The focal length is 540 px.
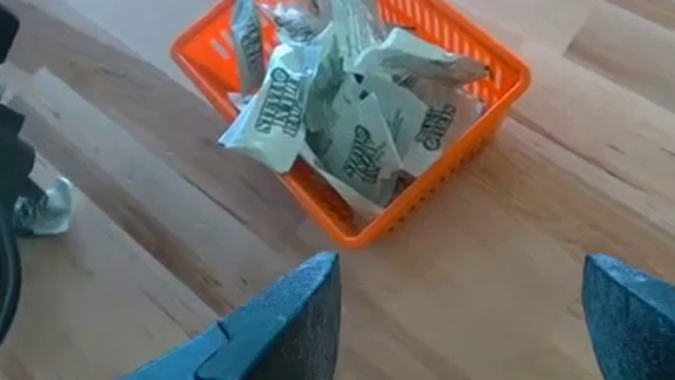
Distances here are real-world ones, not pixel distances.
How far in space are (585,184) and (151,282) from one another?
0.788 feet

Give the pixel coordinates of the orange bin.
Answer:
[444,39]

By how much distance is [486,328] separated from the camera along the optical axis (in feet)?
0.835

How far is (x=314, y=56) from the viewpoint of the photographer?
0.255 m

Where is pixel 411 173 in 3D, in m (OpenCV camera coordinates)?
(0.034, -0.008, 0.241)

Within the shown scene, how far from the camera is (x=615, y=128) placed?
0.863 ft

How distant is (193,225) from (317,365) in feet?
0.810

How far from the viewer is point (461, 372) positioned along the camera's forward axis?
0.828 feet

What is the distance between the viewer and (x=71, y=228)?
1.144 feet

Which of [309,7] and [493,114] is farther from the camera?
[309,7]

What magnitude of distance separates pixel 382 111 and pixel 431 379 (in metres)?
0.128

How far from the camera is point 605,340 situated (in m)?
0.089

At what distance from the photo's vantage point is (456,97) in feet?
0.910

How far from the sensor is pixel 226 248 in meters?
0.312

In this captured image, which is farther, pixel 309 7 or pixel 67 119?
pixel 67 119

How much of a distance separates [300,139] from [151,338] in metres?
0.144

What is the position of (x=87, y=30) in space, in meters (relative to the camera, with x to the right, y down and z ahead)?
(-0.169, -0.110, 0.399)
